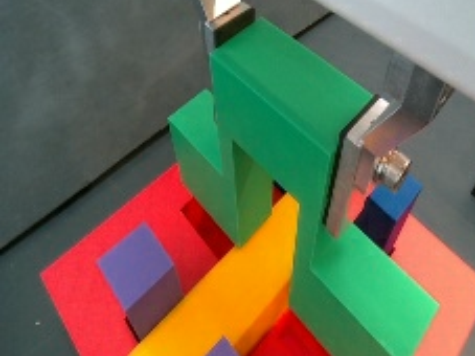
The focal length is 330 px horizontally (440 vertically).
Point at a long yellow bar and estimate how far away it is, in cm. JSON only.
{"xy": [218, 321], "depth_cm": 18.7}
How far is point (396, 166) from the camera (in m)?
0.11
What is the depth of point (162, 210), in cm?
25.6
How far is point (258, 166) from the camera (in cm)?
18.4
